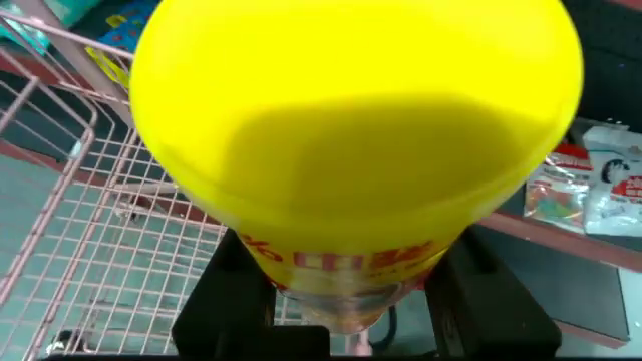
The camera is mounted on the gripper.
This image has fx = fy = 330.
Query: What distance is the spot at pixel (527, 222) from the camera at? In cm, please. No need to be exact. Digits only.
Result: 61
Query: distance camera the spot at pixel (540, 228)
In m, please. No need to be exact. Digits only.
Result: 0.61
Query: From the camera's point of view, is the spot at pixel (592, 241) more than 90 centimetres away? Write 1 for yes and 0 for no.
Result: 0
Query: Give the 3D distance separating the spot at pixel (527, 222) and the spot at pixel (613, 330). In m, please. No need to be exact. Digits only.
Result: 0.69
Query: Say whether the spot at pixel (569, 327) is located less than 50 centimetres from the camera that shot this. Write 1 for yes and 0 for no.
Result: 0
